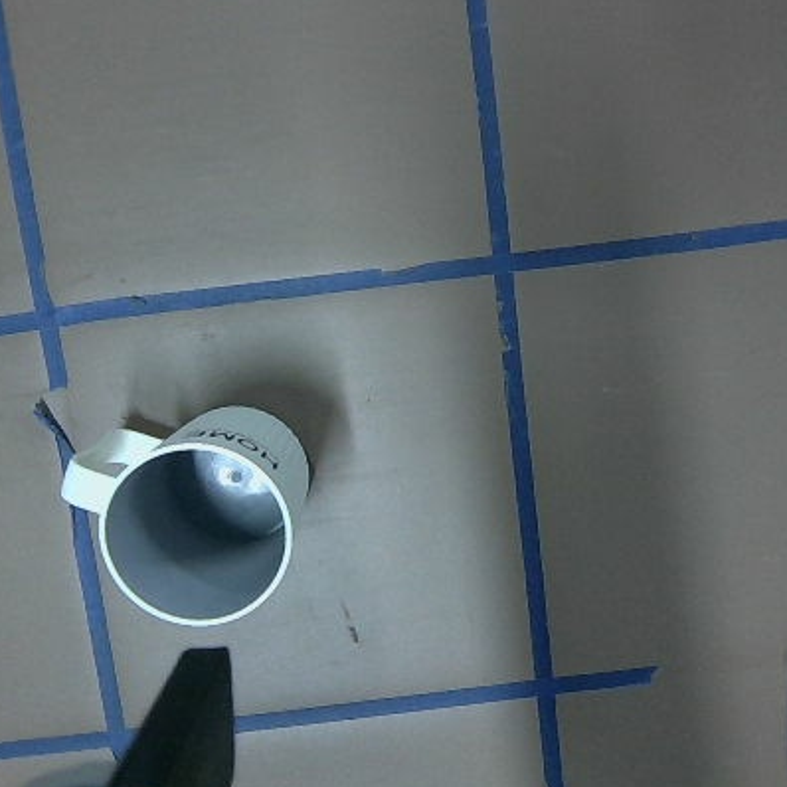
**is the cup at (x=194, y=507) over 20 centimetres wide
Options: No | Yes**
No

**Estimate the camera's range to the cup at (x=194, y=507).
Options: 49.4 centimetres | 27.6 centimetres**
49.4 centimetres

